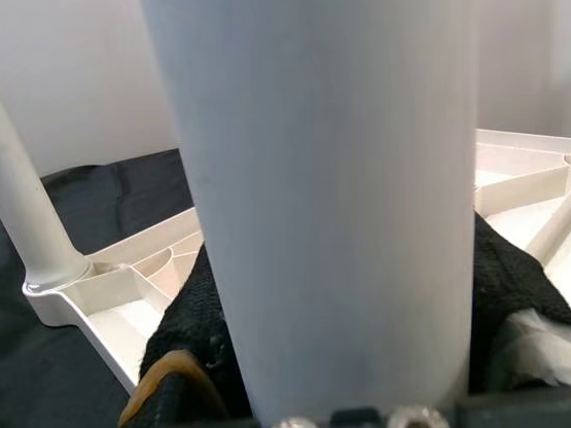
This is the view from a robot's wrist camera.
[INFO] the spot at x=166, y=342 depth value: 6 cm
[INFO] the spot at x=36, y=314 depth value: 28 cm
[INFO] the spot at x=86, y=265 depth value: 29 cm
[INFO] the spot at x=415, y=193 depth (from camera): 6 cm
